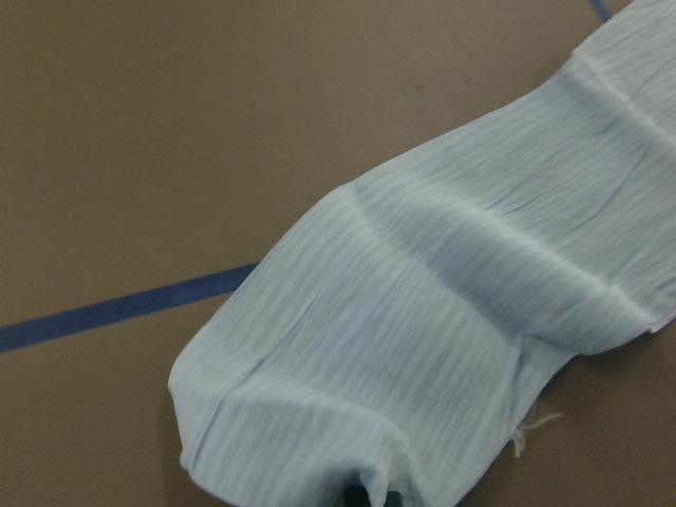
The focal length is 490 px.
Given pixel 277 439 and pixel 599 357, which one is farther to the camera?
pixel 599 357

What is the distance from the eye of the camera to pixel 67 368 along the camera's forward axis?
0.600 feet

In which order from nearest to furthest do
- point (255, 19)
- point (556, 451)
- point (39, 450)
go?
point (39, 450) < point (556, 451) < point (255, 19)

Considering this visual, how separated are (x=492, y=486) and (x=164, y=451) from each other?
123 millimetres

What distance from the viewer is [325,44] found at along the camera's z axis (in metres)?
0.269

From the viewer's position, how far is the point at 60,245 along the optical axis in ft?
0.664

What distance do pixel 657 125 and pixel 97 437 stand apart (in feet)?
1.032

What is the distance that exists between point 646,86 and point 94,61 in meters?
0.305

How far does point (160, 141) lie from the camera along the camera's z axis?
0.230 m

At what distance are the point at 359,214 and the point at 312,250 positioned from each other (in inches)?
1.17

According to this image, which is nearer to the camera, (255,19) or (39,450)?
(39,450)

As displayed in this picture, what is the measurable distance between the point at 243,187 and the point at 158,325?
0.072 metres

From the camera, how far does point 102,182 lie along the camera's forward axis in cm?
21.7

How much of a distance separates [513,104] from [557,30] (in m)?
0.074

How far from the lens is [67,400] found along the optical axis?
0.585 feet

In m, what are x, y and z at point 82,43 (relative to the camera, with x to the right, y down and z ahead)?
(-0.129, -0.107, 0.247)

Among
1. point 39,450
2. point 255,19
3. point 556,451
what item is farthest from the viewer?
point 255,19

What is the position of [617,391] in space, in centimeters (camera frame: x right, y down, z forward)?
(11.9, 5.7, 20.8)

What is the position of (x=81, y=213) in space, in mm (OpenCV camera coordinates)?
(-110, -18, 210)

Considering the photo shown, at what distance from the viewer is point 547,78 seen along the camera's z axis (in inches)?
11.04

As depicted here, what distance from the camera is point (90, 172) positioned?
21.8cm

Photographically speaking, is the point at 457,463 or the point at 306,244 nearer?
the point at 457,463

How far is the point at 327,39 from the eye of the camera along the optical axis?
0.887 ft
